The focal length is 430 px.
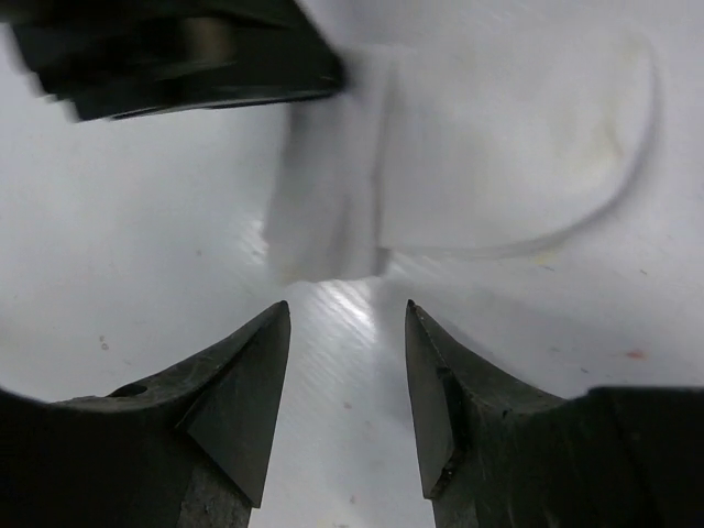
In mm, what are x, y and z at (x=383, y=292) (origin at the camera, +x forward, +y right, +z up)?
(191, 10, -13)

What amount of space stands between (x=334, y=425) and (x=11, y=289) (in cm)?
23.4

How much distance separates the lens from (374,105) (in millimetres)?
192

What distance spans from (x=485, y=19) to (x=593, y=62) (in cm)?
4.6

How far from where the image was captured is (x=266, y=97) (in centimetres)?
13.9

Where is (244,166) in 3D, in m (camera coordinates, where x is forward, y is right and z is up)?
(0.216, -0.058, 0.048)

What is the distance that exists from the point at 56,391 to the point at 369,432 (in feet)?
0.660

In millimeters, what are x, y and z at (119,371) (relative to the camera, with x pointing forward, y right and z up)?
(243, -137, -62)

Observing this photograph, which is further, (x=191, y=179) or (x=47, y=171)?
(x=47, y=171)

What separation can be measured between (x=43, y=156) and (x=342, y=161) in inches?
8.00

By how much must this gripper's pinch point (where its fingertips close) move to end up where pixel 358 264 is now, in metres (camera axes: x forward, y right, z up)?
(0.046, 0.004, 0.017)

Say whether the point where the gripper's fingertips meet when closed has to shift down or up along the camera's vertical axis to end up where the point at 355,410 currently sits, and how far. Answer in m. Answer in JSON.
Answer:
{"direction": "down", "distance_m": 0.049}

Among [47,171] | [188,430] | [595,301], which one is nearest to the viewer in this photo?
[188,430]

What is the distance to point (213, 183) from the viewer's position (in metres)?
0.222

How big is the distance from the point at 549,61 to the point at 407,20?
0.207 ft

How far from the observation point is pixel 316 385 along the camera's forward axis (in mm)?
201

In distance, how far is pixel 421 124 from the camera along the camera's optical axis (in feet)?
0.609

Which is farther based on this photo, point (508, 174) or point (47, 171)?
point (47, 171)

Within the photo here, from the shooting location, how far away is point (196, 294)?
8.87 inches

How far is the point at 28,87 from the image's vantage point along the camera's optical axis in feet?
0.890

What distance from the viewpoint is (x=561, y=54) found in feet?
0.547

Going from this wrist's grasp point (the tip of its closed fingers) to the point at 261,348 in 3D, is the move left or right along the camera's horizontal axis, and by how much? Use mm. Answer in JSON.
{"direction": "left", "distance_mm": 20}

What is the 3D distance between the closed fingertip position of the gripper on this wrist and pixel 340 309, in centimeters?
4.8

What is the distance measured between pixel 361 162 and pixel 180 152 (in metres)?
0.103

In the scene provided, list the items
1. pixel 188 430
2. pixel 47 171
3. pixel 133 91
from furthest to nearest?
pixel 47 171, pixel 133 91, pixel 188 430

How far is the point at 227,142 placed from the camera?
22.0 cm

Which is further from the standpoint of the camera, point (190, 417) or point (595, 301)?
point (595, 301)
